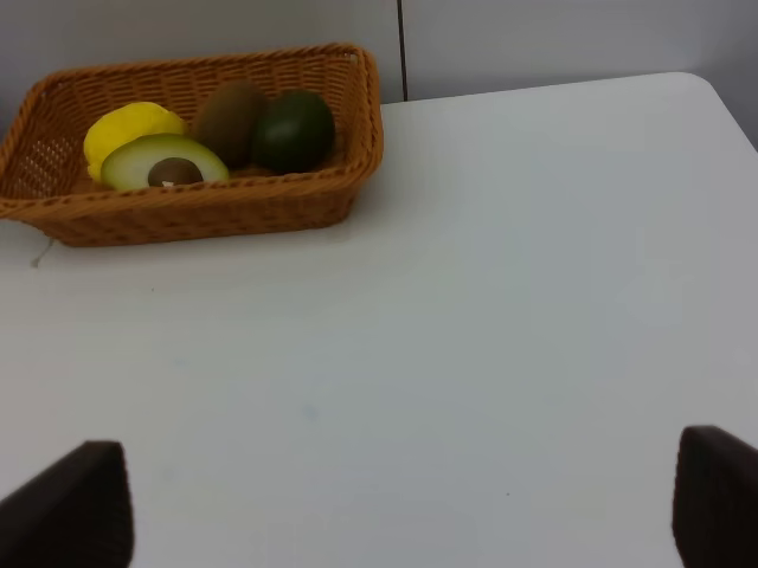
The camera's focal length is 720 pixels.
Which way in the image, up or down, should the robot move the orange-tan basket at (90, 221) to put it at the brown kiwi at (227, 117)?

up

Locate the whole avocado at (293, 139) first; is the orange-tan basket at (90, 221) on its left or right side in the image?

left

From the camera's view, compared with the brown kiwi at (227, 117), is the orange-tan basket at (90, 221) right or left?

left

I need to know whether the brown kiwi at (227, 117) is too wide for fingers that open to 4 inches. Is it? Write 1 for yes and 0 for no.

0

